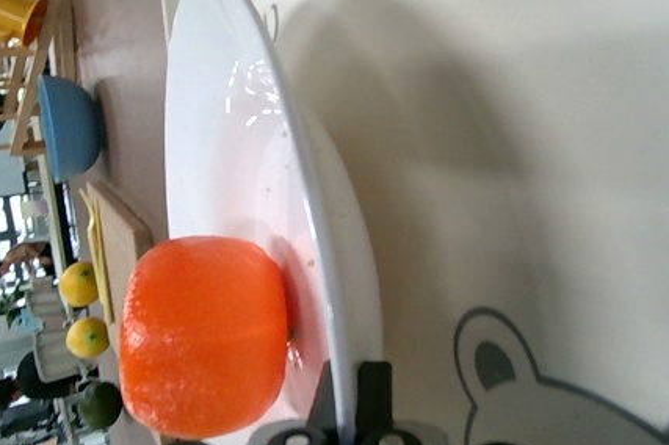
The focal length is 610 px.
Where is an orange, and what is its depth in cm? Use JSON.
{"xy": [204, 304], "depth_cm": 20.6}
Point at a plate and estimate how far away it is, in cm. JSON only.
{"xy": [253, 168], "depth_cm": 25.7}
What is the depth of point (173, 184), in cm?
29.9
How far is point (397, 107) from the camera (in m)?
0.185
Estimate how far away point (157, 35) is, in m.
0.435
